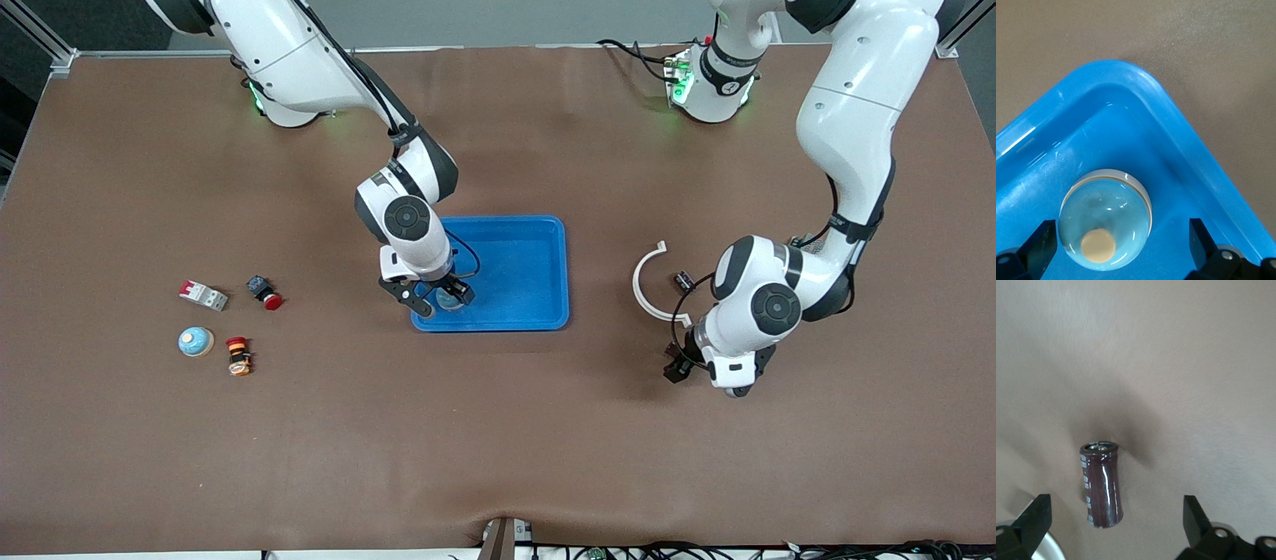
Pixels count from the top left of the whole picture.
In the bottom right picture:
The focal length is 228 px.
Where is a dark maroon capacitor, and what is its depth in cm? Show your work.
Location: (1101, 483)
Edges: (1098, 442), (1104, 527)
Apparent size = √((1104 - 1098)² + (527 - 442)²) = 85 px
Physical size ≈ 6.5 cm
Depth = focal length × physical size / apparent size = 228 × 6.5 / 85 = 17.4 cm
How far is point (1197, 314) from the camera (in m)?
0.170
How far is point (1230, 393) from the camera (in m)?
0.182
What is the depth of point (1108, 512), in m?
0.170
